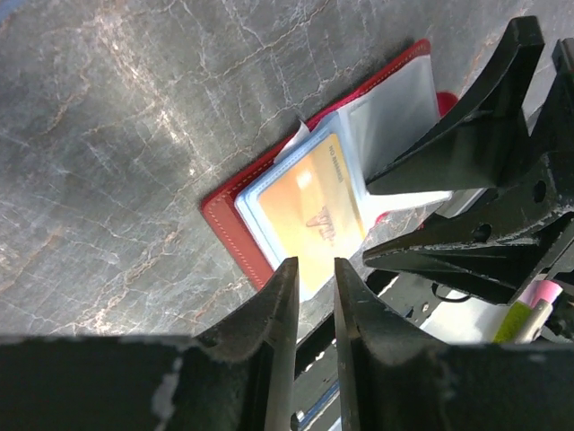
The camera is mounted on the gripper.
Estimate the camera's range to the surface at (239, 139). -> about 6.9 in
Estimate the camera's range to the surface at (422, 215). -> about 12.4 in
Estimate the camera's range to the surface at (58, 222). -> about 5.7 in
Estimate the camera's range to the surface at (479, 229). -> about 6.3 in
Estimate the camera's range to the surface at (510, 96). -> about 6.7 in
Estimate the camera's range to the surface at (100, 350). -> about 1.4 in
